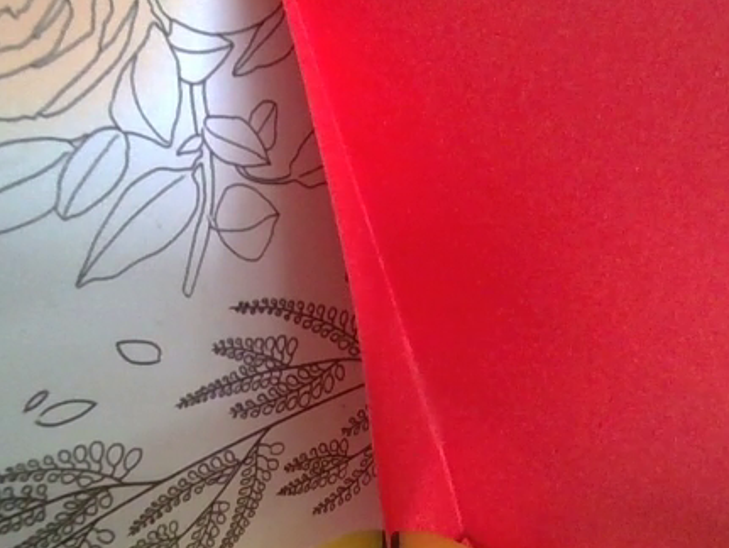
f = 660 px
- Is the folded red paper at column 626, row 254 less than 20 cm away from where the picture was taken?
(1) Yes (2) No
- (1) Yes
- Is the spot at column 383, row 276 more than 20 cm from where the picture was taken?
(1) No (2) Yes
- (1) No
- depth from camera for the spot at column 609, row 71
(1) 1.6 cm (2) 7.2 cm (3) 15.1 cm (4) 3.4 cm
- (2) 7.2 cm
- Given 17 cm, is the spot at column 533, row 516 nearer the camera than that?
(1) Yes (2) No
- (1) Yes
- Work out how far the folded red paper at column 626, row 254 is from the spot at column 435, row 303.
(1) 9.2 cm (2) 4.7 cm (3) 2.4 cm (4) 1.3 cm
- (3) 2.4 cm
